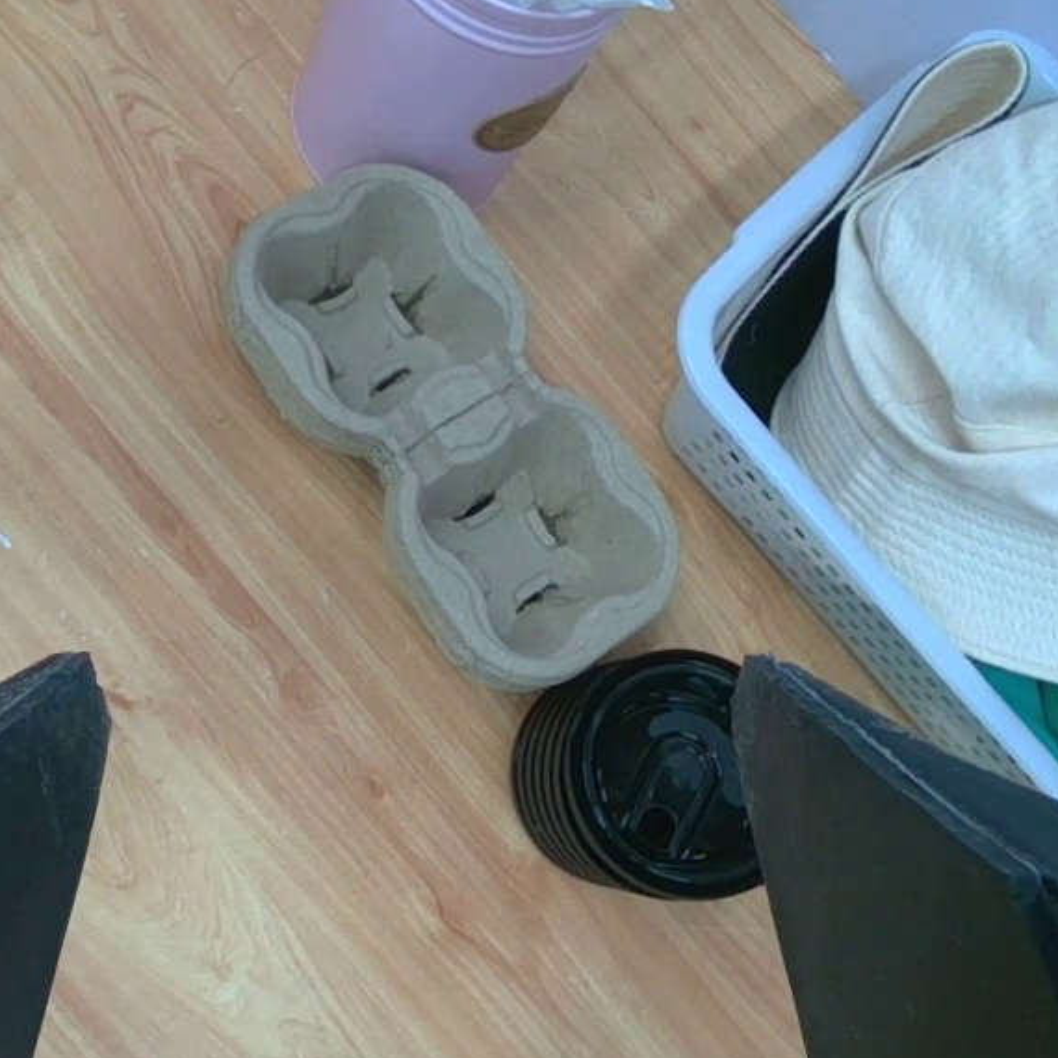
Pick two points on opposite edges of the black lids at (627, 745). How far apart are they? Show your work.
Physical size ≈ 8.2 cm
Edge pixels: (618, 662), (643, 894)
Size in the image = √((643 − 618)² + (894 − 662)²) = 233 px
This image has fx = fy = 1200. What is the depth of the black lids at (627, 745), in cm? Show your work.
Depth = focal length × physical size ÷ size in the image = 1200 × 8.2 ÷ 233 = 42.2 cm
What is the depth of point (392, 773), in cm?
49.0
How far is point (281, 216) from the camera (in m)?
0.461
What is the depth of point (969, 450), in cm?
43.9
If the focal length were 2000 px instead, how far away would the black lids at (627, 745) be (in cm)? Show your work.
Depth = focal length × physical size ÷ size in the image = 2000 × 8.2 ÷ 233 = 70.4 cm
